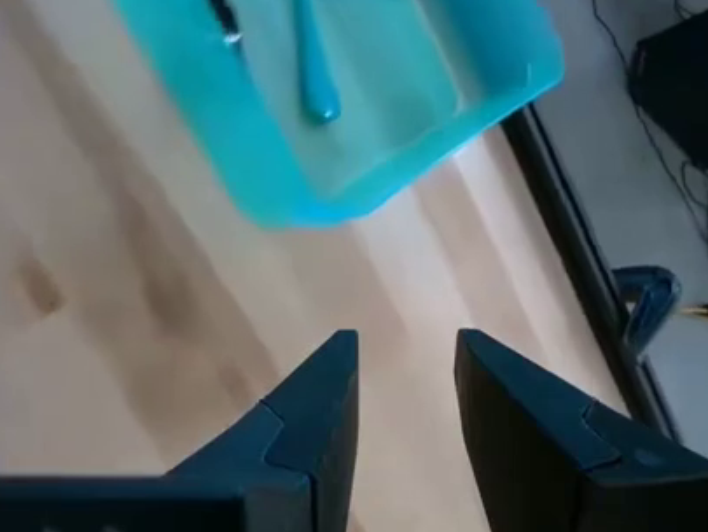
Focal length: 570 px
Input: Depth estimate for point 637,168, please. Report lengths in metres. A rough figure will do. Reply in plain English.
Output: Along the camera's viewing axis, point 637,168 is 2.10 meters out.
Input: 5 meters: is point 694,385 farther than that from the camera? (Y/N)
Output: N.
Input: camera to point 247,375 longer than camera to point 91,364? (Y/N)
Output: Y.
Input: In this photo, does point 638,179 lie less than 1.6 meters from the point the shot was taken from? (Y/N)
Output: N.
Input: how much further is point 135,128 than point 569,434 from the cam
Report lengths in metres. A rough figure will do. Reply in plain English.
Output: Point 135,128 is farther from the camera than point 569,434 by 0.17 meters.
